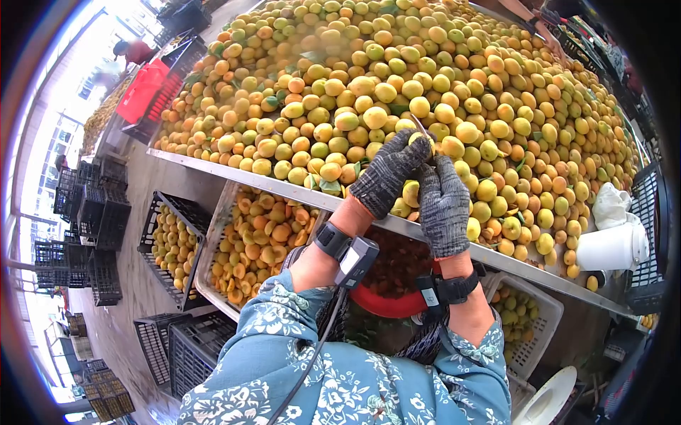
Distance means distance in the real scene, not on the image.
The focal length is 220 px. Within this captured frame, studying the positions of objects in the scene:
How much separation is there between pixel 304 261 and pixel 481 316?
0.27 metres

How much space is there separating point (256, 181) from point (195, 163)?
0.23 m

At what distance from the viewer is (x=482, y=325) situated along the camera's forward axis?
0.761 feet

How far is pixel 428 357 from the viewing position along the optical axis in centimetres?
32.9

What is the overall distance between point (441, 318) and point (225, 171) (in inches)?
20.23

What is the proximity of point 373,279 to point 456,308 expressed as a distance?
403 mm

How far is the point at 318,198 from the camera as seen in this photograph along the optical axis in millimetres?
383

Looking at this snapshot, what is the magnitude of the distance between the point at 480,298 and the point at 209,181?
110.7 centimetres

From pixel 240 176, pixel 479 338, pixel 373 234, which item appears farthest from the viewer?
pixel 373 234

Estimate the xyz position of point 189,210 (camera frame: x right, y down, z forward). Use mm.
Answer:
(-676, -67, 817)

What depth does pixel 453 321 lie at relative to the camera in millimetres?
263

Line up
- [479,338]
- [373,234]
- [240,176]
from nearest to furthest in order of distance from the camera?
[479,338]
[240,176]
[373,234]

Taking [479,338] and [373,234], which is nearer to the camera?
[479,338]

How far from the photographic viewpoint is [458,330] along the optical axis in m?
0.25

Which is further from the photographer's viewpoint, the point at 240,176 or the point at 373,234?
the point at 373,234

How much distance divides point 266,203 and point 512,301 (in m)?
0.88

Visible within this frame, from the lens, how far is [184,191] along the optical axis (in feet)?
3.38

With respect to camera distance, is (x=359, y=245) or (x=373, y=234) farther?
(x=373, y=234)

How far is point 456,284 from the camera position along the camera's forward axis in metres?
0.24

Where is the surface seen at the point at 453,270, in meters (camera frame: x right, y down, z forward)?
(0.144, 0.057, 0.245)

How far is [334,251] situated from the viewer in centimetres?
29.3

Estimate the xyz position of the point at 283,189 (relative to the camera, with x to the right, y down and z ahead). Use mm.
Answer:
(-102, -68, 395)

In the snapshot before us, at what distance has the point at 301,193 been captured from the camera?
1.278ft
